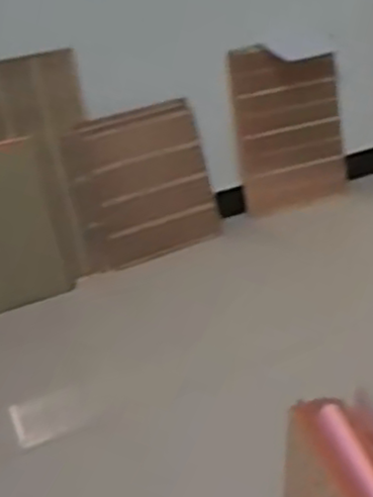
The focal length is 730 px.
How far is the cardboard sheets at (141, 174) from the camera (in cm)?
195.4
